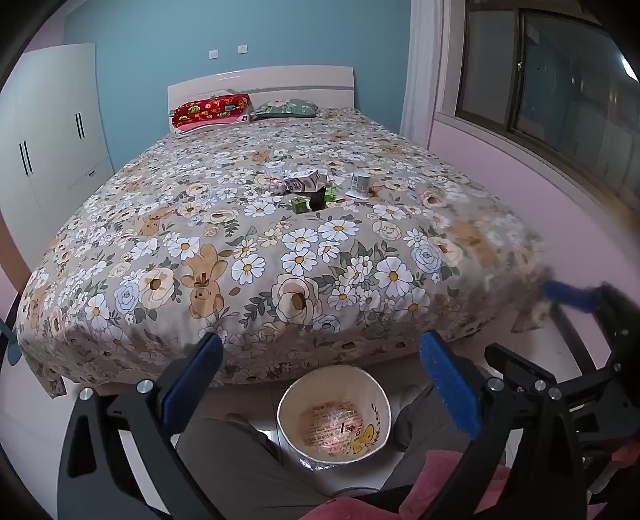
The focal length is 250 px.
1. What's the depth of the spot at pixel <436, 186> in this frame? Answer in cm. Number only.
73.6
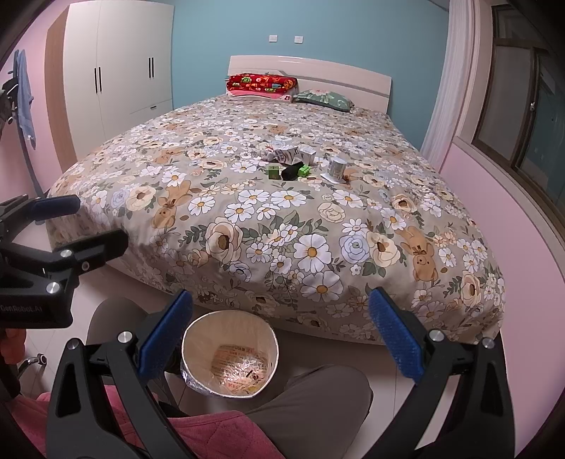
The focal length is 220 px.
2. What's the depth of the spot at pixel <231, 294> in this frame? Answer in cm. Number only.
51.2
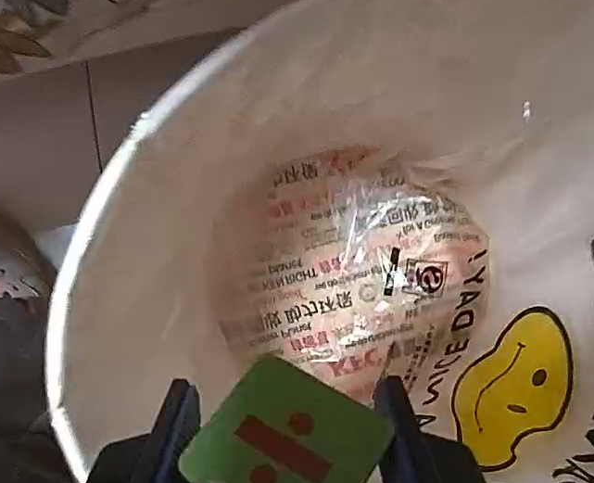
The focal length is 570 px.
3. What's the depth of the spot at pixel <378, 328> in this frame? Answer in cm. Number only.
41.9
